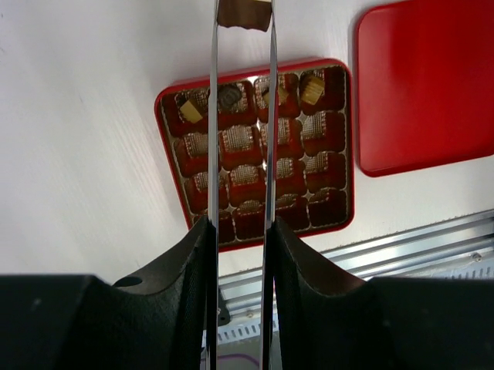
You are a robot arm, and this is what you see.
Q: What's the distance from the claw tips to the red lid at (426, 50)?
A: 12.2 in
